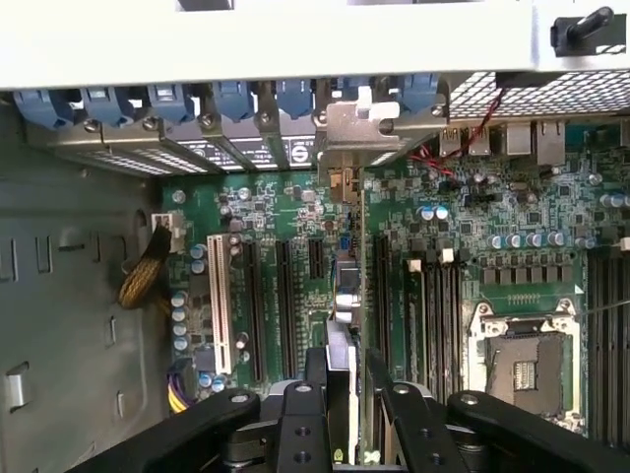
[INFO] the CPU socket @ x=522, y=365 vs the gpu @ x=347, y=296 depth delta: 4.4 inches
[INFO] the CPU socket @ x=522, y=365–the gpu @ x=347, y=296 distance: 7.0 inches
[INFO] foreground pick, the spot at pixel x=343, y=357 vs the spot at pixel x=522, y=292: the spot at pixel x=343, y=357
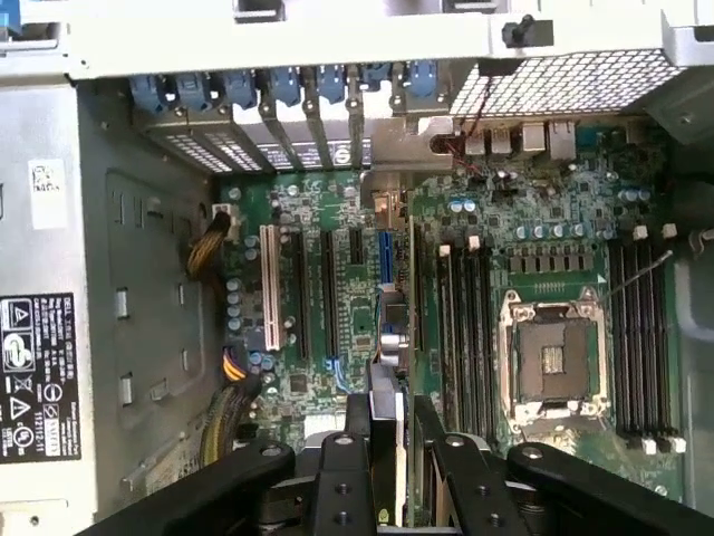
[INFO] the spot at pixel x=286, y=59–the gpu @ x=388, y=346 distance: 4.4 inches
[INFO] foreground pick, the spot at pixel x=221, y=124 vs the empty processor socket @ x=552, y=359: the spot at pixel x=221, y=124
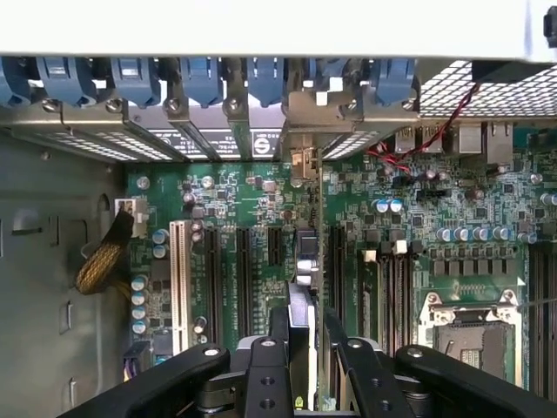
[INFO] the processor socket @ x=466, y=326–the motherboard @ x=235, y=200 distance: 7.1 inches
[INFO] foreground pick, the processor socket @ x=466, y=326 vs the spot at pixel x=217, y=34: the spot at pixel x=217, y=34
